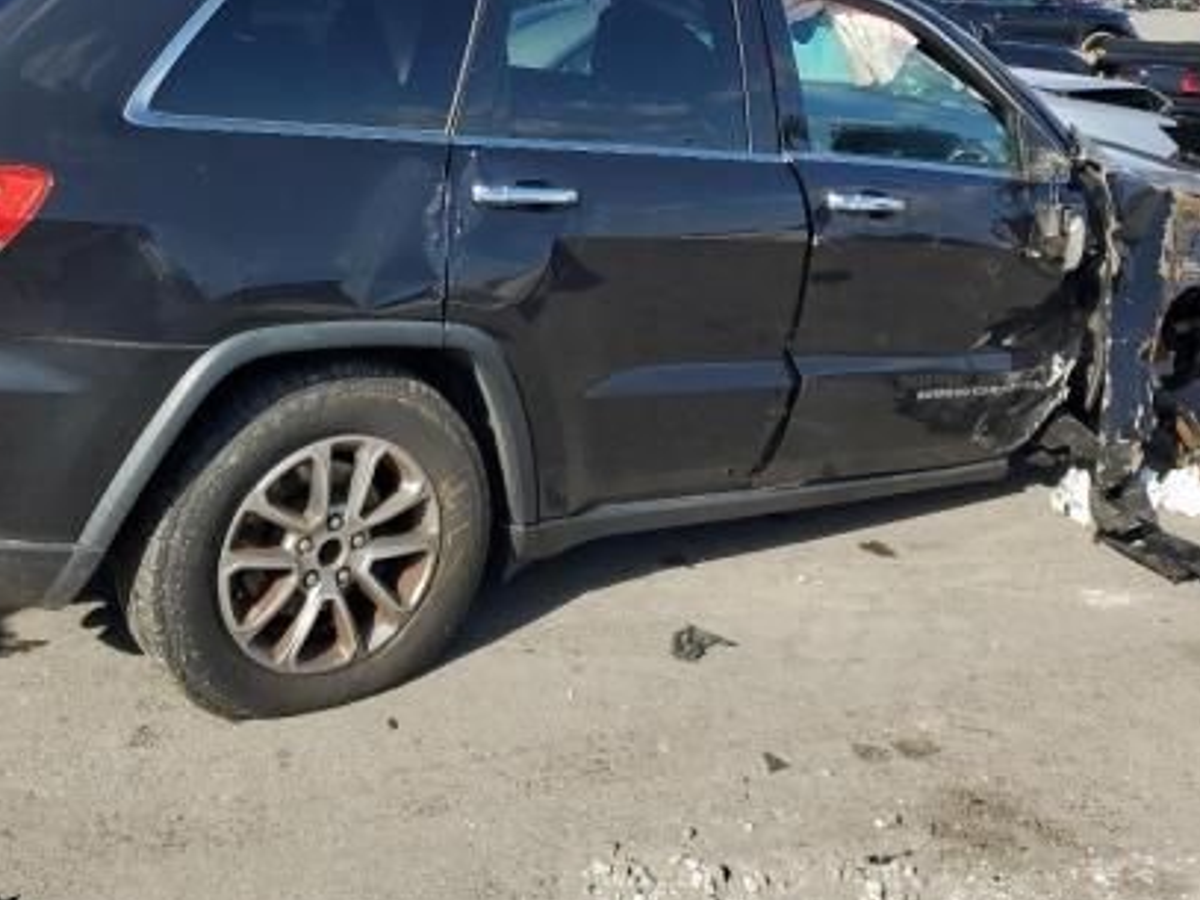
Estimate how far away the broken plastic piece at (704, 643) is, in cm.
404.3
